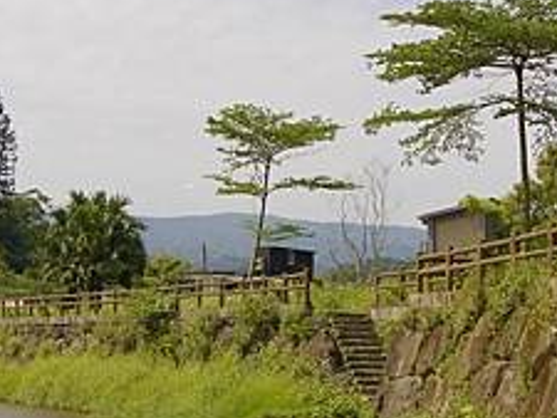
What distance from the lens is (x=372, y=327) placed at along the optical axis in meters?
26.1

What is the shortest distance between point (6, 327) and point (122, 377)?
12.2m

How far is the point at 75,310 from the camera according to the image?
38.0m

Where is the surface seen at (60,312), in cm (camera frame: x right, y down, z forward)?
(-739, 354, 3886)

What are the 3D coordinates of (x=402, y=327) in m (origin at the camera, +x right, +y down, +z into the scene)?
(2.58, 2.48, 23.73)

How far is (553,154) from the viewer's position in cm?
3453

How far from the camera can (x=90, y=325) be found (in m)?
35.7

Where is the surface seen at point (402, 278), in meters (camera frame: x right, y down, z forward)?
(2.83, 1.59, 26.00)

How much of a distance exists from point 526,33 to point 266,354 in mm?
9473

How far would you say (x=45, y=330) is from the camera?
3872cm

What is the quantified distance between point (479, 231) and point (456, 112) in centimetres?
1220

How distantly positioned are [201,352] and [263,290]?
2.27 metres

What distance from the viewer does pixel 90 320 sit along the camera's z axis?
117 ft

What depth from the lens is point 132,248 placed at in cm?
4554

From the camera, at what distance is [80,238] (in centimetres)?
4500

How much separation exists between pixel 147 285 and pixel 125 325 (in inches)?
271

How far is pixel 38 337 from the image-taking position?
38.8 m
